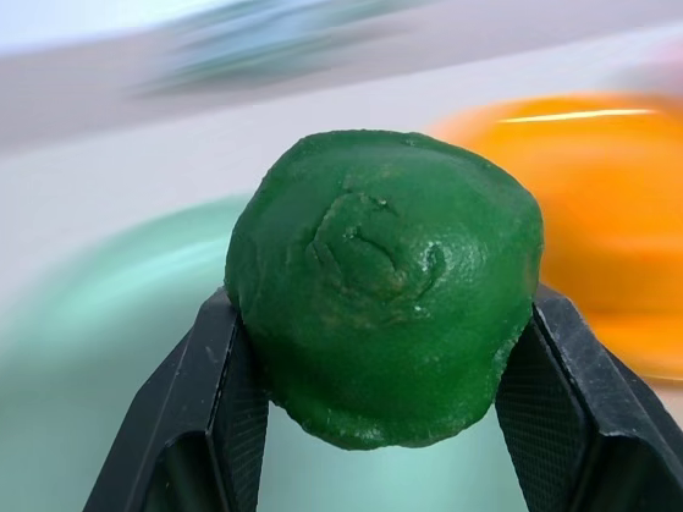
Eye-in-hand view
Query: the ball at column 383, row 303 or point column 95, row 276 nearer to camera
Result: the ball at column 383, row 303
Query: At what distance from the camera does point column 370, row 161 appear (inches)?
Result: ~2.9 in
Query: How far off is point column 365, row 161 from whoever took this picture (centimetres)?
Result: ~7.5 cm
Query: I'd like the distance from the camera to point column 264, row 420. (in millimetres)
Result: ~85 mm
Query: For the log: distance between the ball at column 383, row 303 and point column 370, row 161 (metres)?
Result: ~0.023 m
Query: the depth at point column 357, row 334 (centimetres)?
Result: ~6.6 cm
